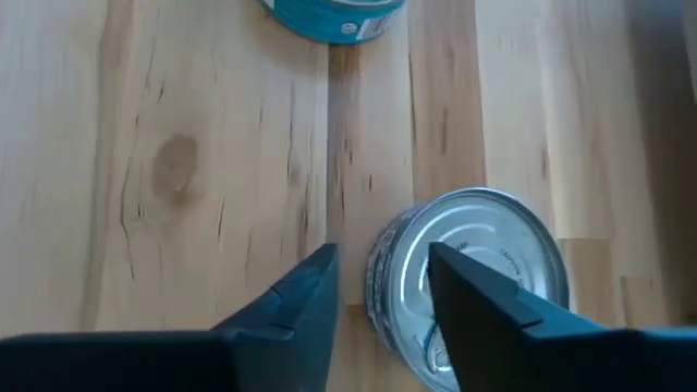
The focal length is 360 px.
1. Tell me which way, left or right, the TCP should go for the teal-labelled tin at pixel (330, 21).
left
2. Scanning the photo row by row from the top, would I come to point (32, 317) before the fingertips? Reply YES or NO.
NO.
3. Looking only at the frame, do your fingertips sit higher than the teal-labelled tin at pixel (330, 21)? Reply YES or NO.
NO.
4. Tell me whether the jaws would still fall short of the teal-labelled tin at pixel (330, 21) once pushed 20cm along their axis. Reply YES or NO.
NO.
